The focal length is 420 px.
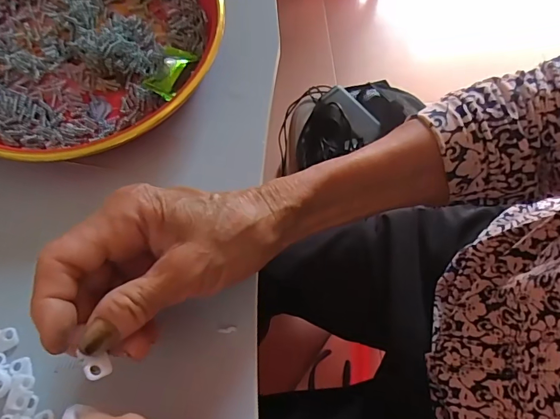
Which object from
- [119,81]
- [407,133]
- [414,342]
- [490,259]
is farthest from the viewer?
[414,342]

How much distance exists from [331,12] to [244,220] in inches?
55.80

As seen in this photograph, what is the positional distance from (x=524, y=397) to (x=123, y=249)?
0.873 ft

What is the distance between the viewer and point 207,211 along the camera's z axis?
0.683ft

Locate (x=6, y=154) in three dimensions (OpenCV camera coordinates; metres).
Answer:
(-0.175, -0.035, 0.269)

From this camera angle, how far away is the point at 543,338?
262 millimetres

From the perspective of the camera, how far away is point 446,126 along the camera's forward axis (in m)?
0.272

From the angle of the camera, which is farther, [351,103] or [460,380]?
[351,103]

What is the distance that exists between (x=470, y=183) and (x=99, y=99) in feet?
0.898

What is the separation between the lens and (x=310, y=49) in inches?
53.74

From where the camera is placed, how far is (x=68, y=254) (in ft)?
0.621

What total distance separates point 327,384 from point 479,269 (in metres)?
0.604

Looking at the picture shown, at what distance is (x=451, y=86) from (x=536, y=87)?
1.410 meters

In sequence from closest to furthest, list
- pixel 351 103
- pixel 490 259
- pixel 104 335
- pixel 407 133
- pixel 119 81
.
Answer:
pixel 104 335 < pixel 407 133 < pixel 119 81 < pixel 490 259 < pixel 351 103

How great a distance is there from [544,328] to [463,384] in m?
0.084

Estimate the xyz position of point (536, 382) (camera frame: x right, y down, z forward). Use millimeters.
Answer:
(159, 108, 261)

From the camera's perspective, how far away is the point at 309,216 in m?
0.243

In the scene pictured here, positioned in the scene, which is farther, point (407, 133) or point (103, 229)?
point (407, 133)

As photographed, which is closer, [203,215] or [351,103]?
[203,215]

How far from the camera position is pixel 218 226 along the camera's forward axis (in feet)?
0.668

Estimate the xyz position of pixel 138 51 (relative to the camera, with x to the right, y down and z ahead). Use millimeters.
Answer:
(-107, -119, 318)

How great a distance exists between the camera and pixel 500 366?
307 mm

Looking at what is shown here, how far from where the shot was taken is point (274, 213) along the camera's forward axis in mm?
223
